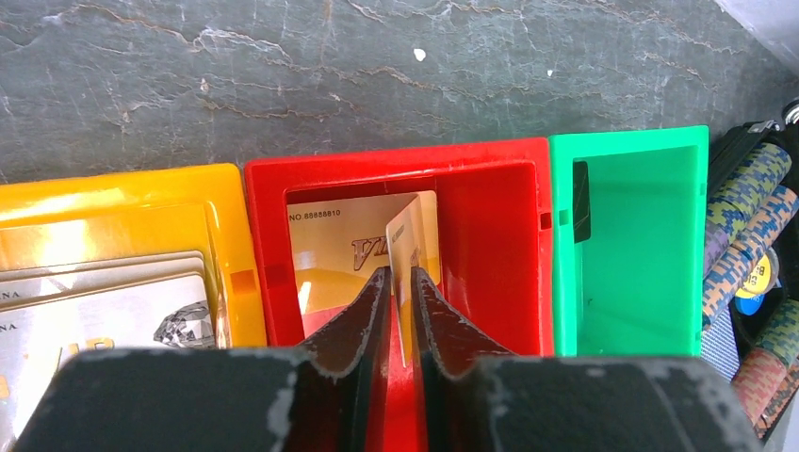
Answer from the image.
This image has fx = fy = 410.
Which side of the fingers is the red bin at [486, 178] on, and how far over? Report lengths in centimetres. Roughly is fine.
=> 4 to the right
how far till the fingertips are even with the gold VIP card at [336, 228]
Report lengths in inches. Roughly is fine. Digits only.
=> 2
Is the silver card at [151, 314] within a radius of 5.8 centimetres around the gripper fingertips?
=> no
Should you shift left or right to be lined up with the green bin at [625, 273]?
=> right
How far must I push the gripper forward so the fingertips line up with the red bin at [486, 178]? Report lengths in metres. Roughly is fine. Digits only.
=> 0.06
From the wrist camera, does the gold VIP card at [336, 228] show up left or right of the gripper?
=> left
